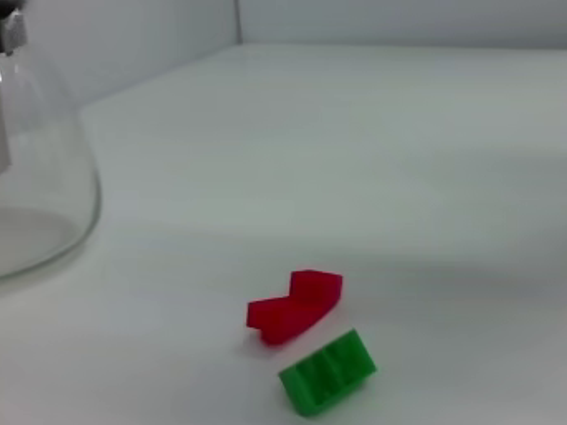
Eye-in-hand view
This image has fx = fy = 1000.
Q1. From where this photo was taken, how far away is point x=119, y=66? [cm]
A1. 78 cm.

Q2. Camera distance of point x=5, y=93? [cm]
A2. 43 cm.

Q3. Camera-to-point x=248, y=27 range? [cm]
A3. 94 cm.

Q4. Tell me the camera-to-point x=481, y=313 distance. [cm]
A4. 38 cm.

